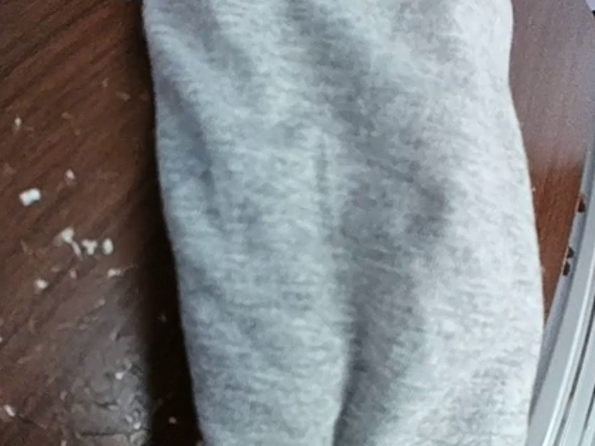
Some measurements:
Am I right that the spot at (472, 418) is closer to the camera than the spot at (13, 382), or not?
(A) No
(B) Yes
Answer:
A
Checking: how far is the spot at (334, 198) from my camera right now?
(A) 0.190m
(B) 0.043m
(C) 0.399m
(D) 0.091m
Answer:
D
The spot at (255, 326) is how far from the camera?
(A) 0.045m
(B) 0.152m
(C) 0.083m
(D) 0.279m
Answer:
C
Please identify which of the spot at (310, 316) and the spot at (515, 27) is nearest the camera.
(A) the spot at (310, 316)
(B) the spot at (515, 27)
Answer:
A
